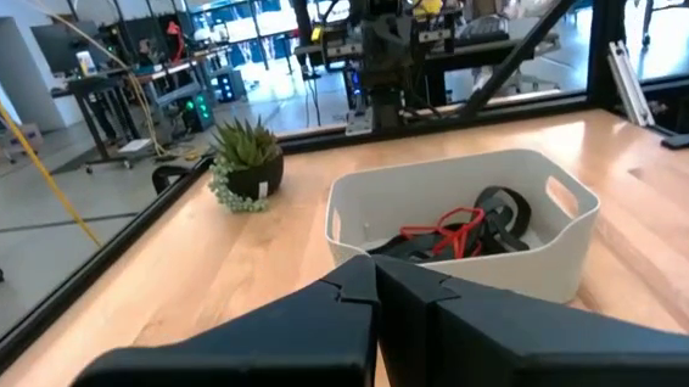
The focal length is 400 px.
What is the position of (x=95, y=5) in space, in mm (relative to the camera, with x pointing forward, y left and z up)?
(4100, 2648, 2000)

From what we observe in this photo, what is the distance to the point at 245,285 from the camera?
0.401m

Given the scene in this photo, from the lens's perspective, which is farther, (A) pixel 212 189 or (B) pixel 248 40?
(B) pixel 248 40

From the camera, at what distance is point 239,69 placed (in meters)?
4.461

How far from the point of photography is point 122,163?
13.577 feet

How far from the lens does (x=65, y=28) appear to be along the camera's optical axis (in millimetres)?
3516

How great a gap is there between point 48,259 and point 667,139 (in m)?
3.063

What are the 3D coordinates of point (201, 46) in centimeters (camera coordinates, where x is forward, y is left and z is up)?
(434.2, 159.2, 162.9)

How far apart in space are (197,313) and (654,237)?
425mm

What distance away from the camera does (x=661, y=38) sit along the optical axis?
339.4 cm

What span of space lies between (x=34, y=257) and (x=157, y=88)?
7.846 feet

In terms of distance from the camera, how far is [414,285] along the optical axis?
7.9 centimetres

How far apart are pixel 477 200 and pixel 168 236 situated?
407 millimetres

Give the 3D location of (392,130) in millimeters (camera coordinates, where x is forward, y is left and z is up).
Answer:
(734, -88, 115)

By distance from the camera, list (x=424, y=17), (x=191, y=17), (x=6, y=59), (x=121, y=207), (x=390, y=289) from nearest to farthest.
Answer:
(x=390, y=289), (x=424, y=17), (x=121, y=207), (x=191, y=17), (x=6, y=59)

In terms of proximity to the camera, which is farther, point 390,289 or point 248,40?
point 248,40

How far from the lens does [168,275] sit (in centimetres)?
44.5

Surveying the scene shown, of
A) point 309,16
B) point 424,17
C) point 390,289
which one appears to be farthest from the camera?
point 309,16

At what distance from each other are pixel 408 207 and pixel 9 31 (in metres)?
5.991

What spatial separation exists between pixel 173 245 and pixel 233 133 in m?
0.169

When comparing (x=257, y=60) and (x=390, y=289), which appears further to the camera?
(x=257, y=60)

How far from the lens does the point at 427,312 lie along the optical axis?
68mm

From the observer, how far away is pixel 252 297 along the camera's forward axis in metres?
0.382
